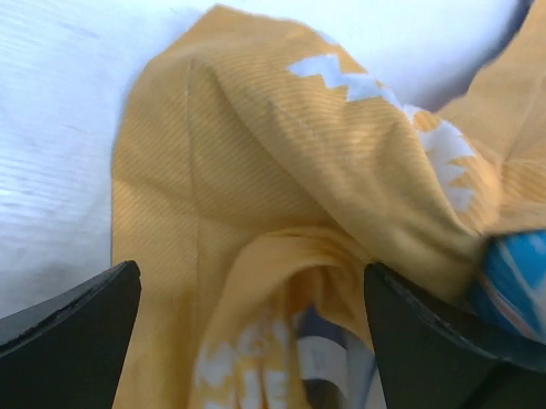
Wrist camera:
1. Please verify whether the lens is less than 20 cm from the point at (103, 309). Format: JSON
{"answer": true}
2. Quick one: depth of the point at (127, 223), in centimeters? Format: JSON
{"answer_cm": 21.4}
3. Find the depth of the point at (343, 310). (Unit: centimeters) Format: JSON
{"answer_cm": 17.7}
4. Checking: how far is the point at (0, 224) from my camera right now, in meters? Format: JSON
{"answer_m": 0.188}
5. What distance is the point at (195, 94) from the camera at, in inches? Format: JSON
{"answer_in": 7.5}
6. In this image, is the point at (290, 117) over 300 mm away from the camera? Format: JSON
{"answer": false}
